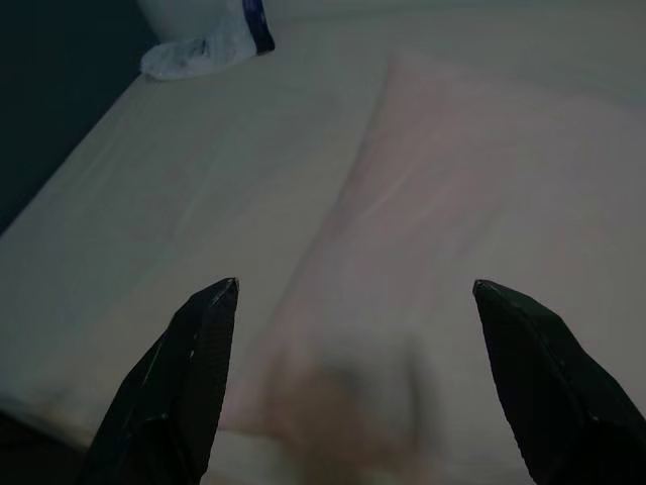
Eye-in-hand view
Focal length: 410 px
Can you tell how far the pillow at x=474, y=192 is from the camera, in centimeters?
Approx. 28.5 centimeters
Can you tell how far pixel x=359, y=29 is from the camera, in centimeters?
Approx. 83.6 centimeters
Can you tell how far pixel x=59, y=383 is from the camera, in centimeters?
Approx. 48.4 centimeters
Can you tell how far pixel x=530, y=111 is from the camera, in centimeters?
Approx. 32.1 centimeters
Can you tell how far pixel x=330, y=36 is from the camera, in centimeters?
Approx. 84.5 centimeters
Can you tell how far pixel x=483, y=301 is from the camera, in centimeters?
Approx. 10.6 centimeters
